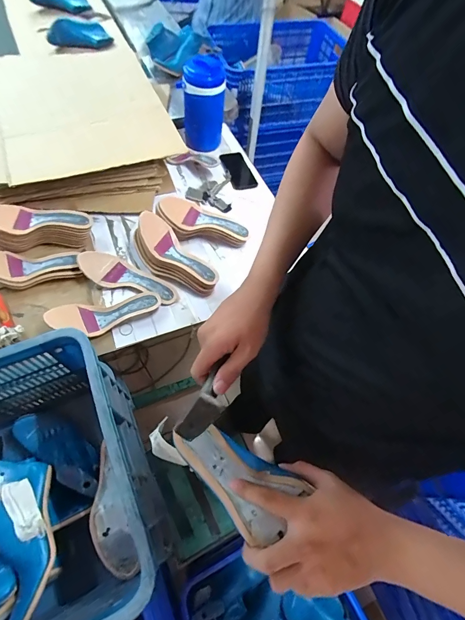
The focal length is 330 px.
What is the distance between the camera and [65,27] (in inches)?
53.88

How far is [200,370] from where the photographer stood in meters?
0.397

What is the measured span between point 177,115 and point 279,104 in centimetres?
55.5

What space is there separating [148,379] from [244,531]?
121.4cm

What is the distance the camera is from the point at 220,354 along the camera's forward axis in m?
0.392

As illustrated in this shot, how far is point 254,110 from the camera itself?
132.0 cm

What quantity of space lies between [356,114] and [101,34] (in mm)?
1765

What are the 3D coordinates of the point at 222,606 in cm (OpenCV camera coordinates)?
(-2.7, 80.6, 89.7)

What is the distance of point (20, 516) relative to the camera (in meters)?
0.577

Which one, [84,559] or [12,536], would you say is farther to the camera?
[84,559]

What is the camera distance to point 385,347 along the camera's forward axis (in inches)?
12.01

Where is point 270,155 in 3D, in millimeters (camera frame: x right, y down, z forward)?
(187, -755, 1590)

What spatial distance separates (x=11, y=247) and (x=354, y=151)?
2.882 feet

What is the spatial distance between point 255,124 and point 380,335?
4.397 ft

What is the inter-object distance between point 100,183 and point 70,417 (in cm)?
61.3

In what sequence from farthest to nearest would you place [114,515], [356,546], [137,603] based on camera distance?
[114,515]
[137,603]
[356,546]

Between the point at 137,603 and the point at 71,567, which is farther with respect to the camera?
the point at 71,567

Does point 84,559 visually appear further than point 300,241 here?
Yes

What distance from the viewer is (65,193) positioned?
90.6cm

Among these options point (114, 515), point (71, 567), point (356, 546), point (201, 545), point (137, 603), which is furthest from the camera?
point (201, 545)

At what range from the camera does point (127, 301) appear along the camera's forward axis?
2.532 feet

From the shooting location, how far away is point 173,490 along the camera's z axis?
1.119m

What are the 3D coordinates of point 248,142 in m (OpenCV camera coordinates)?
(0.070, -0.754, 1.461)
